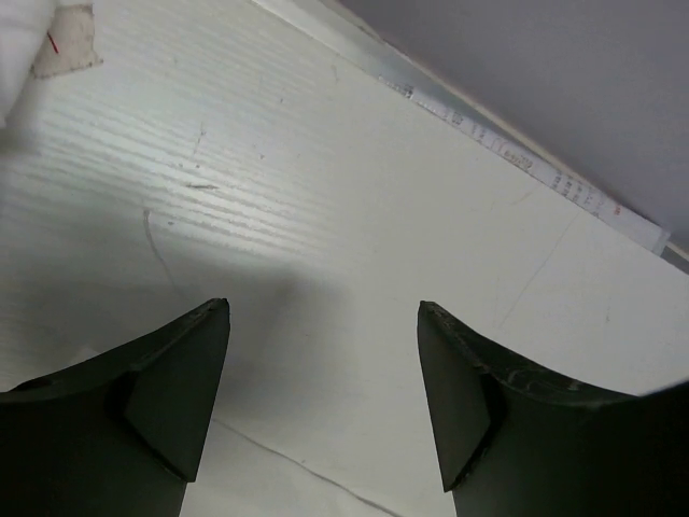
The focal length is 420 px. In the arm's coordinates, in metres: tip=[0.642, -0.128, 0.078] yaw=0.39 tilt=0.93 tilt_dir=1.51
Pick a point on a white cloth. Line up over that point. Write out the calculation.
White cloth: pixel (25, 18)
Where the gripper would land: (273, 285)
Offset right in the picture ~ -0.090 m
Offset up in the picture ~ 0.097 m
Picture right, in the arm's axes = (cos(yaw), sin(yaw)) = (cos(0.39), sin(0.39)) = (0.925, 0.380)
Picture up, in the arm's axes = (-sin(yaw), cos(yaw)) = (-0.380, 0.925)
Move = offset right * picture right + offset up * picture up = -0.090 * (0.925, 0.380) + 0.097 * (-0.380, 0.925) = (-0.120, 0.056) m
Goal = tip + move = (0.642, -0.128) + (-0.120, 0.056) = (0.522, -0.072) m
Length of the move = sqrt((-0.120)**2 + 0.056**2) = 0.132 m
Lined up before moving (within 0.02 m)? 0.132 >= 0.02, so no
